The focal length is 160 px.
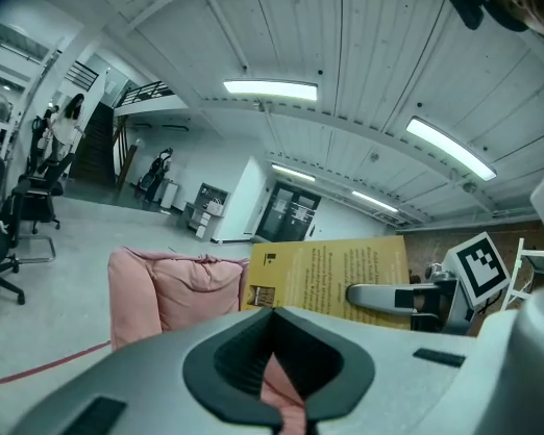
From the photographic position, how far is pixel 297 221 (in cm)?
494.9

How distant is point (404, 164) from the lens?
2.250 metres

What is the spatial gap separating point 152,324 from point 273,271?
333 millimetres

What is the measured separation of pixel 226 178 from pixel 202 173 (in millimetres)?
716

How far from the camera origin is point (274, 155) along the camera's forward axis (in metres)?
4.374

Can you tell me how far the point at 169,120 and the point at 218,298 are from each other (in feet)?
18.462

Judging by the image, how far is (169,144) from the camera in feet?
13.392

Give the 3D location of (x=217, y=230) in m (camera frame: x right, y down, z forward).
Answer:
(-1.323, 0.304, 3.684)

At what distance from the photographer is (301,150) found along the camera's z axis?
3609 mm

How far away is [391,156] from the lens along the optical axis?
2.277m

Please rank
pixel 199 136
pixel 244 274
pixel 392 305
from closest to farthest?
pixel 392 305
pixel 244 274
pixel 199 136

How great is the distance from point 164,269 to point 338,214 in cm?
502.7

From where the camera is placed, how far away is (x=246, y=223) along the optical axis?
15.650ft

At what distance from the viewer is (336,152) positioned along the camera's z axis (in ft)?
10.031

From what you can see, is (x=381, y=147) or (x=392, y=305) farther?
(x=381, y=147)

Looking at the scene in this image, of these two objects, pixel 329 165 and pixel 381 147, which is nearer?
pixel 381 147

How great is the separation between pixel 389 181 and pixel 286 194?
295.0 cm

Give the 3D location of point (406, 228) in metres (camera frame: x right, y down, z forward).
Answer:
(4.297, 0.264, 4.130)

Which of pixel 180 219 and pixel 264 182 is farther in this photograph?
pixel 264 182

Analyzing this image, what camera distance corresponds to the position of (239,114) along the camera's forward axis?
9.785 ft

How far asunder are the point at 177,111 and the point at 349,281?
4869 millimetres

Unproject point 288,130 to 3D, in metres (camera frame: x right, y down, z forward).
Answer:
(0.326, -1.777, 3.027)

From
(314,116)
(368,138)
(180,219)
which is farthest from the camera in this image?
(180,219)
